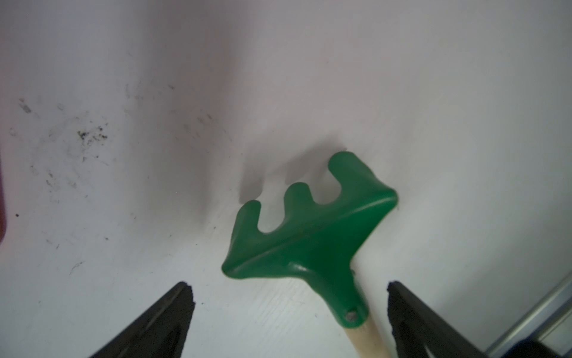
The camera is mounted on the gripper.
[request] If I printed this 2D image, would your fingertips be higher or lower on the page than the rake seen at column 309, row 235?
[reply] lower
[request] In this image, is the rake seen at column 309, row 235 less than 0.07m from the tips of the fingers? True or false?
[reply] true
